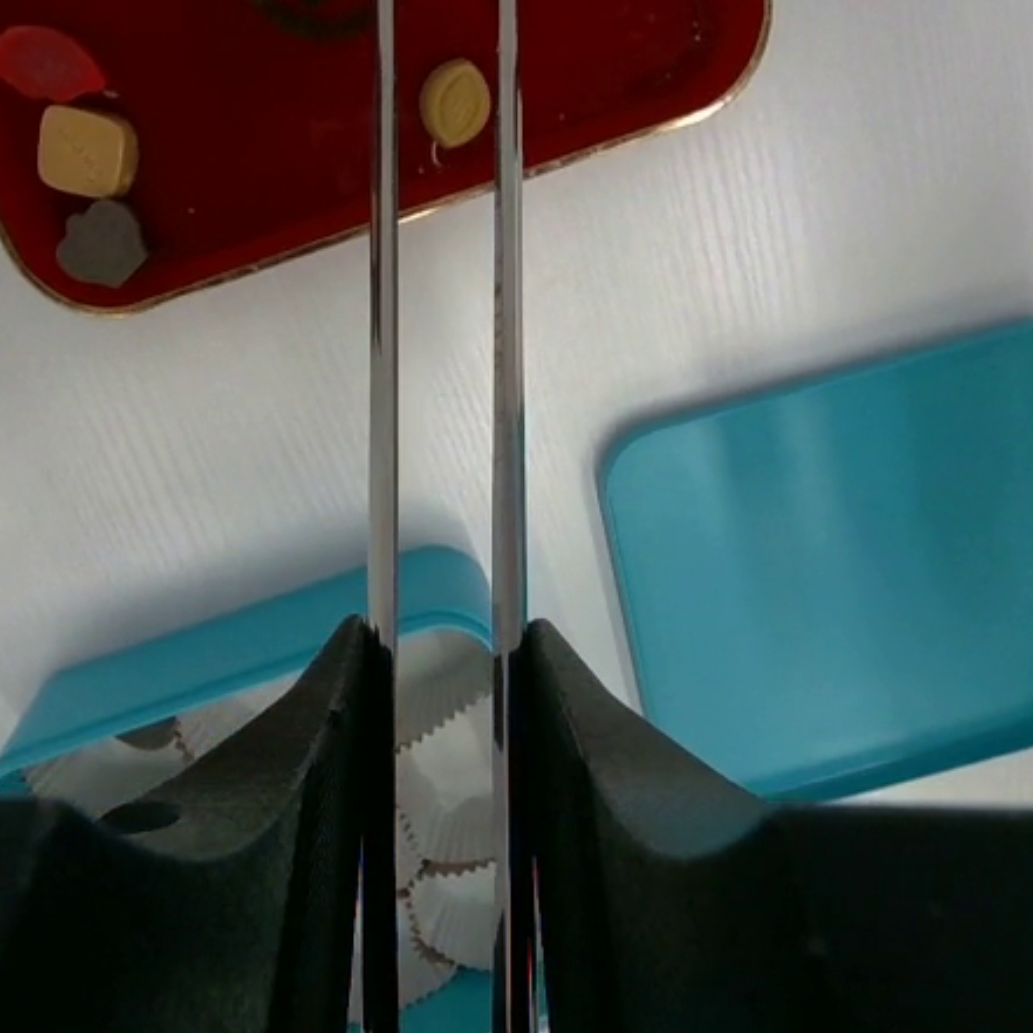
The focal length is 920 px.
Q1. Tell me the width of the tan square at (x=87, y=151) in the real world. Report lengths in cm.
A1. Approximately 2.7 centimetres.

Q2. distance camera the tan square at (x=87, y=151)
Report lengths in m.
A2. 0.272 metres from the camera.

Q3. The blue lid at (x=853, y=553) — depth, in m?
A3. It's roughly 0.359 metres from the lens.

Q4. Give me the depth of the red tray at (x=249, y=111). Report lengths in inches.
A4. The depth is 11.1 inches.

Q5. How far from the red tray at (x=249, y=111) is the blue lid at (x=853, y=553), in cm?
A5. About 27.0 centimetres, straight-line.

